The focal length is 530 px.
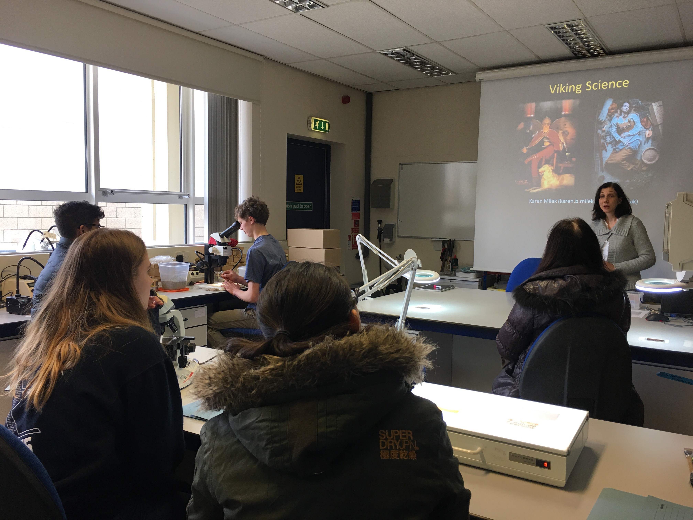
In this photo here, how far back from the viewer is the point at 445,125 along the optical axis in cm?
589

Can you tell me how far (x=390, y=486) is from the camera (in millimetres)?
876

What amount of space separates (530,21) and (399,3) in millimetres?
1048

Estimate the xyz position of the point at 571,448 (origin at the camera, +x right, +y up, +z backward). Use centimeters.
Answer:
(51, -42, -119)

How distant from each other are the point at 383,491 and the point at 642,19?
164 inches

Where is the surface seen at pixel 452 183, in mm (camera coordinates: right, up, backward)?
(1187, 856, -5895)

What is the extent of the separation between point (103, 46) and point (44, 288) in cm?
213

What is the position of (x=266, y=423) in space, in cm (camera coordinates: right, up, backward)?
(-13, -27, -87)

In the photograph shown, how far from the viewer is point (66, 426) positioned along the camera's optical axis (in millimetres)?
1172

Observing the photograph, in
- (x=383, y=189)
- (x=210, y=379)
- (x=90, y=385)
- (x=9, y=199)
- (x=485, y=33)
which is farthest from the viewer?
(x=383, y=189)

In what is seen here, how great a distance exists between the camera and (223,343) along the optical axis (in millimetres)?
1079

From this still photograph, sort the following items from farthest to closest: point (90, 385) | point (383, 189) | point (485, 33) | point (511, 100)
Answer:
point (383, 189), point (511, 100), point (485, 33), point (90, 385)

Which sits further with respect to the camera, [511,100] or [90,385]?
[511,100]

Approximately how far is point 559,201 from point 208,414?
4.27 metres

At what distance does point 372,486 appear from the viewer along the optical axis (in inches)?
34.4

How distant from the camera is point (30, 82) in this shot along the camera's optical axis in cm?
364

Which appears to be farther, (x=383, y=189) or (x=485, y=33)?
(x=383, y=189)

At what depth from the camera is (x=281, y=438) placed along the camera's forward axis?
85cm

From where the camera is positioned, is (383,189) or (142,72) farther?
(383,189)

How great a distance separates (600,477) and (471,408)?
34cm

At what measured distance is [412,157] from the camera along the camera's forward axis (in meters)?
6.14

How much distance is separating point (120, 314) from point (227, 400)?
0.56 metres

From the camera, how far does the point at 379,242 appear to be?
6.52 m
